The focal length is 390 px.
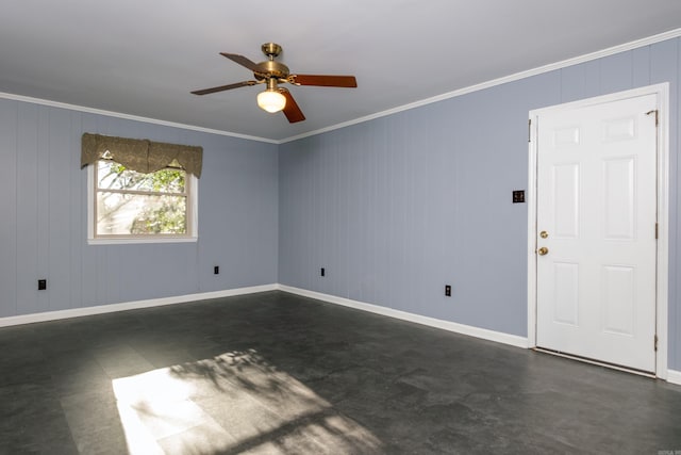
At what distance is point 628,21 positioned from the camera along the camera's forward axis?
2.65 metres

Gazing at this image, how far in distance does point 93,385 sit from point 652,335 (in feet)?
13.3

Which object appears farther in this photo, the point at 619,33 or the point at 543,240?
the point at 543,240

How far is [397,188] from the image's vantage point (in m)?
4.72

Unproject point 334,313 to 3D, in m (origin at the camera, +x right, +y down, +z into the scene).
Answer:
(-0.07, 1.08, 4.89)

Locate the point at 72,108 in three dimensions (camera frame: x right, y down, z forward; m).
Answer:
(-3.19, -1.42, 4.64)

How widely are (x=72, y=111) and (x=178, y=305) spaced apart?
2.72 m

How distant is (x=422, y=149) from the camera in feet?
14.5

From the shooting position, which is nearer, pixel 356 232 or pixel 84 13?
pixel 84 13

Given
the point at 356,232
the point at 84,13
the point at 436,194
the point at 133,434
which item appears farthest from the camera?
the point at 356,232

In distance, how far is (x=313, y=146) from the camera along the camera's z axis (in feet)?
19.6

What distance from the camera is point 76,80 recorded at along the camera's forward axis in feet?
12.5

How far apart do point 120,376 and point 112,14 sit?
2521 mm

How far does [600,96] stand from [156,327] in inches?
186

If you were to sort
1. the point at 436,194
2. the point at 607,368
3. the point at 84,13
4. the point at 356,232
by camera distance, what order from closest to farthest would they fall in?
the point at 84,13, the point at 607,368, the point at 436,194, the point at 356,232

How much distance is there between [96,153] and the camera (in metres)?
4.77

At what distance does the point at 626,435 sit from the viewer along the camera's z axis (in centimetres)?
208

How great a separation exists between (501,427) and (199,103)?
14.1 ft

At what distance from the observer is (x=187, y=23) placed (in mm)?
2695

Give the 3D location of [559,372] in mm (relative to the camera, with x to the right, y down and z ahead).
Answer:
(1675, 1109, 2984)

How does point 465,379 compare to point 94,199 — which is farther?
point 94,199

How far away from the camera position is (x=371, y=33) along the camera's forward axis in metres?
2.83

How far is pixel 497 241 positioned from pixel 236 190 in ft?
13.1
